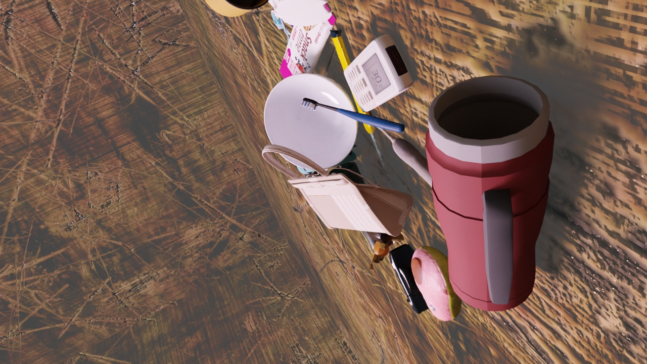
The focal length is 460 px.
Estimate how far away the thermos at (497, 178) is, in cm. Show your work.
Edges: (488, 76), (488, 310)
Real span parallel to the image plane: about 18.4 cm
Span in the image = 310 - 76 = 234 px
Distance from the camera = focal length * real span / span in the image = 460 * 18.4 / 234 = 36.2 cm
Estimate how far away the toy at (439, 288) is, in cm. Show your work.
Edges: (422, 246), (447, 321)
Real span parallel to the image plane: about 10.6 cm
Span in the image = sqrt((447 - 422)^2 + (321 - 246)^2) = 79 px
Distance from the camera = focal length * real span / span in the image = 460 * 10.6 / 79 = 61.7 cm
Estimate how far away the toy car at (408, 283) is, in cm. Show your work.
Edges: (402, 244), (418, 313)
Real span parallel to the image plane: about 11.3 cm
Span in the image = sqrt((418 - 402)^2 + (313 - 244)^2) = 71 px
Distance from the camera = focal length * real span / span in the image = 460 * 11.3 / 71 = 73.2 cm
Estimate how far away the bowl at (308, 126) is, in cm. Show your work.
Edges: (322, 75), (322, 168)
Real span parallel to the image plane: about 14.0 cm
Span in the image = 168 - 75 = 93 px
Distance from the camera = focal length * real span / span in the image = 460 * 14.0 / 93 = 69.2 cm
